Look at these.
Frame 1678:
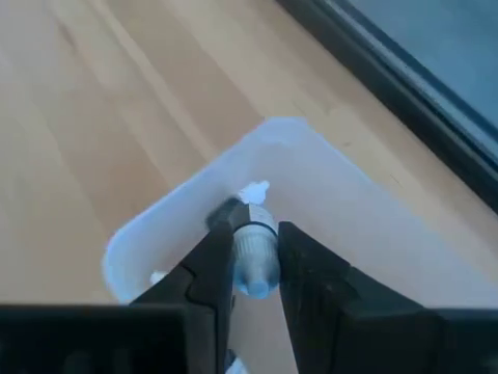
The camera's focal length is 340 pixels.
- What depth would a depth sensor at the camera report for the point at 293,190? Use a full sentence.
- The point at 293,190 sits 24.0 cm from the camera.
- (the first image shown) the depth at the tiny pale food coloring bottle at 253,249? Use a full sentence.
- Looking through the camera, the tiny pale food coloring bottle at 253,249 is about 9.9 cm away.
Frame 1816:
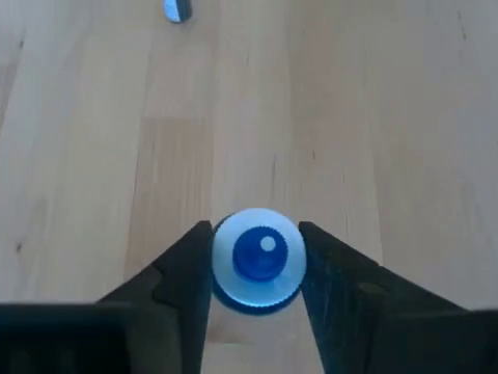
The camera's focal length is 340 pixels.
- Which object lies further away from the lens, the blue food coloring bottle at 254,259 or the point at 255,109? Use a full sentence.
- Comparing the point at 255,109 and the blue food coloring bottle at 254,259, the more distant object is the point at 255,109.
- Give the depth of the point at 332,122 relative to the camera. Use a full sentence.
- The point at 332,122 is at a depth of 20.9 cm.
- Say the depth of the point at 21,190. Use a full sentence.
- Relative to the camera, the point at 21,190 sits at a depth of 19.3 cm.
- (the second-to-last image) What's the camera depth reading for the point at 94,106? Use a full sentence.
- From the lens, the point at 94,106 is about 24.2 cm away.
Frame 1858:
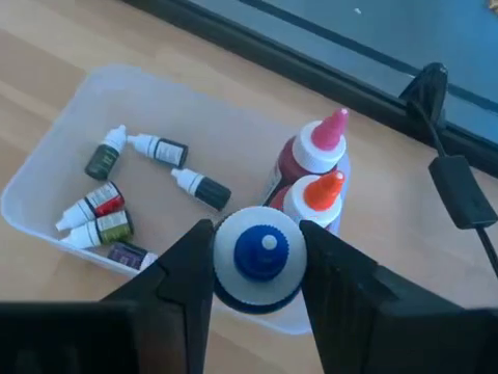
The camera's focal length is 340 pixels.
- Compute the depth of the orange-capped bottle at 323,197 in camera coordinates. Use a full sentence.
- Measured from the camera, the orange-capped bottle at 323,197 is 17.4 cm away.
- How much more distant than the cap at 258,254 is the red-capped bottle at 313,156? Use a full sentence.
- Along the viewing axis, the red-capped bottle at 313,156 lies beyond the cap at 258,254 by 10.4 cm.
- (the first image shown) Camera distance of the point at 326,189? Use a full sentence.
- The distance from the camera to the point at 326,189 is 24.5 cm.
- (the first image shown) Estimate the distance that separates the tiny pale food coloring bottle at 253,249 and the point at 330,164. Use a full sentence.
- distance from the tiny pale food coloring bottle at 253,249 to the point at 330,164 is roughly 17.2 cm
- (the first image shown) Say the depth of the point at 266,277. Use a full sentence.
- The picture puts the point at 266,277 at a depth of 9.3 cm.
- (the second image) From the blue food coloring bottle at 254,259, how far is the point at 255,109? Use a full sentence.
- Taking depth into account, the blue food coloring bottle at 254,259 and the point at 255,109 are 13.9 cm apart.
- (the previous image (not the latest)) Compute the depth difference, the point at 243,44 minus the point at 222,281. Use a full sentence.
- From the viewpoint, the point at 243,44 is farther than the point at 222,281 by approximately 13.6 cm.
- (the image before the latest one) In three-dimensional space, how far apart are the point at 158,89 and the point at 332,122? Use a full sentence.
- The vector from the point at 158,89 to the point at 332,122 has a length of 11.4 cm.
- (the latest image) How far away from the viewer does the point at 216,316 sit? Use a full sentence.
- From where the picture was taken, the point at 216,316 is about 23.0 cm away.
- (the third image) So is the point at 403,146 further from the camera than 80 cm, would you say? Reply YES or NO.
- NO
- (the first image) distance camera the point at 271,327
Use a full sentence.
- The camera is separated from the point at 271,327 by 19.8 cm.
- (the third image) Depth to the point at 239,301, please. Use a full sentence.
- The point at 239,301 appears at a camera distance of 8.7 cm.
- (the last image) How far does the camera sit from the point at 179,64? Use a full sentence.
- Looking through the camera, the point at 179,64 is about 32.1 cm away.
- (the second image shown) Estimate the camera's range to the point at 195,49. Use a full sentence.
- Seen from the camera, the point at 195,49 lies at a depth of 22.4 cm.
